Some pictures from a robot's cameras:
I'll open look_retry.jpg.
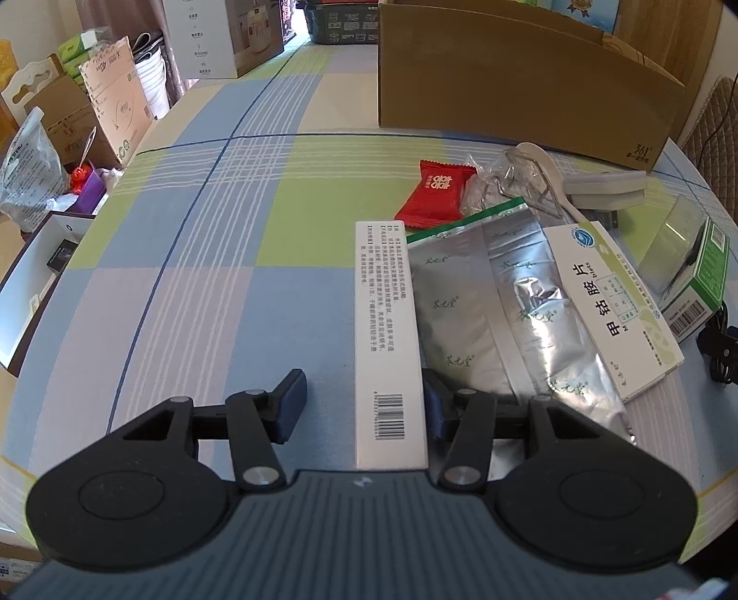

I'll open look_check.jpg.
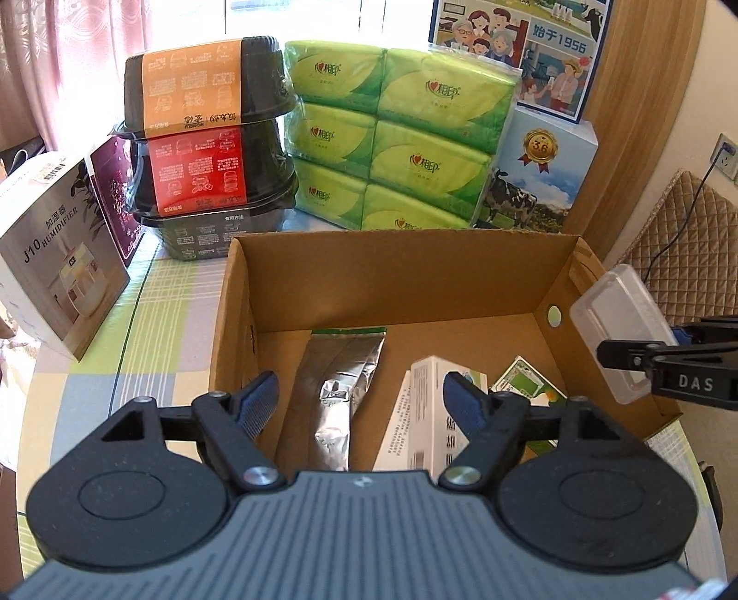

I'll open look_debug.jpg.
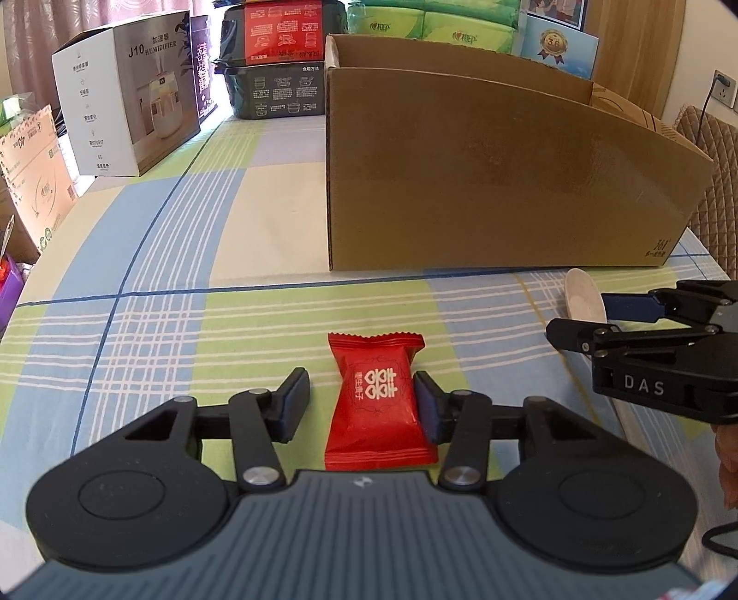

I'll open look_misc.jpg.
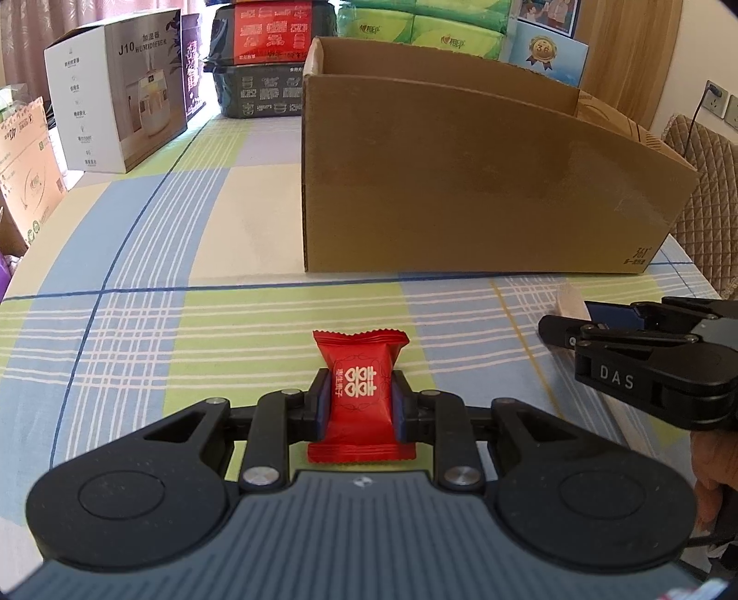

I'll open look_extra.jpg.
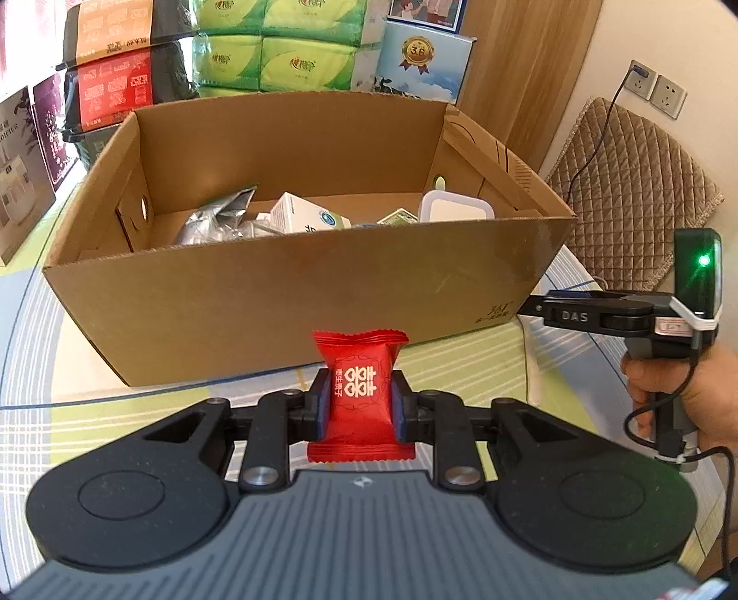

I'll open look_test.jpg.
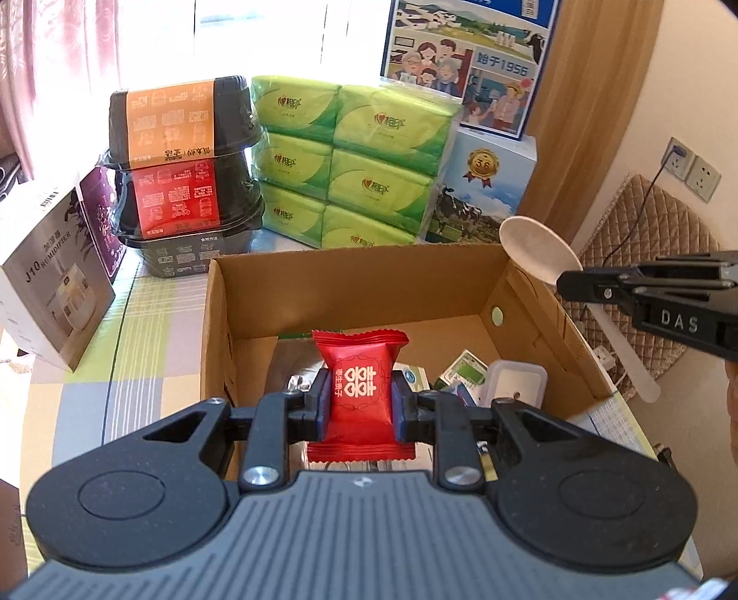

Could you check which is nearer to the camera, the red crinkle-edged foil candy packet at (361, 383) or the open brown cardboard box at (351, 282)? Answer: The red crinkle-edged foil candy packet.
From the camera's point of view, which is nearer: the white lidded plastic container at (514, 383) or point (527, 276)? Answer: The white lidded plastic container at (514, 383).
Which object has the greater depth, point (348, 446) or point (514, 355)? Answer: Point (514, 355).
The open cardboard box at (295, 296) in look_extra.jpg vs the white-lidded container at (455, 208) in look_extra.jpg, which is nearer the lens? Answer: The open cardboard box.
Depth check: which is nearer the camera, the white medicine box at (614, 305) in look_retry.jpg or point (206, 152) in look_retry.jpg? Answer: The white medicine box at (614, 305) in look_retry.jpg.
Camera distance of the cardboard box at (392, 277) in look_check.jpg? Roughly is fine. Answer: 12 inches.
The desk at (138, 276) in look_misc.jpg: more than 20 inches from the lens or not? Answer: No.
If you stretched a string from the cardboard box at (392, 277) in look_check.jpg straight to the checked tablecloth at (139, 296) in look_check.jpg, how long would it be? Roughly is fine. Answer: 12 inches.
